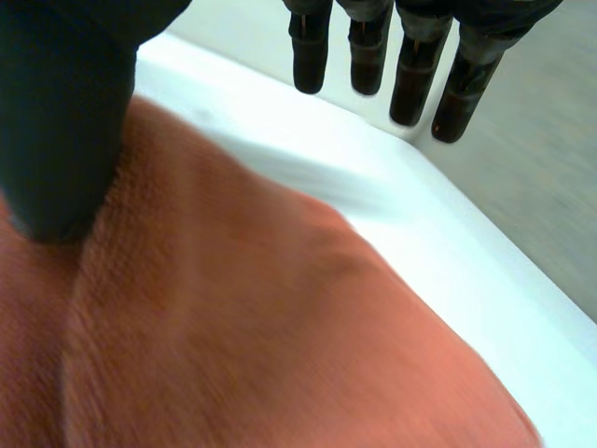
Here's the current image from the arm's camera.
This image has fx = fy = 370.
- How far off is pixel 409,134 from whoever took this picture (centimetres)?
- 82.1 centimetres
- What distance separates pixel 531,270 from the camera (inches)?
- 23.4 inches
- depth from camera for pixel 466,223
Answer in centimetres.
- 58.9 centimetres
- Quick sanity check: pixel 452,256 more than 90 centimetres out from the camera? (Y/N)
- N
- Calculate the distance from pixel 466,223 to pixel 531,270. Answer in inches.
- 5.2 inches
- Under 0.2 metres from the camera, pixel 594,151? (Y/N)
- N
